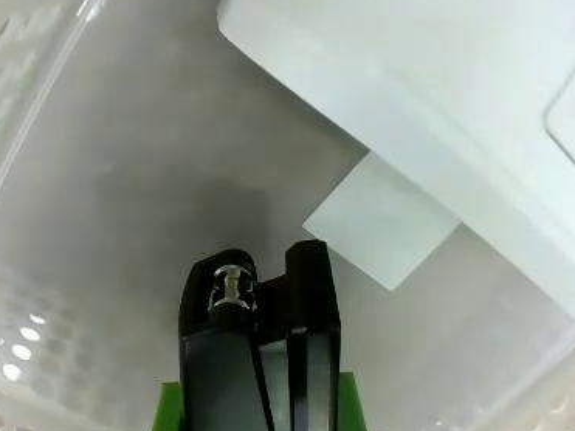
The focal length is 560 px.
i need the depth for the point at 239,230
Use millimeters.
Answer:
Its depth is about 156 mm.
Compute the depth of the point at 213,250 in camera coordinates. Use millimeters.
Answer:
Approximately 158 mm.
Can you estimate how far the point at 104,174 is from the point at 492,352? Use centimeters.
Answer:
~14.3 cm
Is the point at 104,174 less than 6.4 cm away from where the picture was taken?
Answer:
No.
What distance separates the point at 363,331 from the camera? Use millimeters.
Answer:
Close to 175 mm.
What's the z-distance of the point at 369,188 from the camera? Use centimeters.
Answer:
15.5 cm.
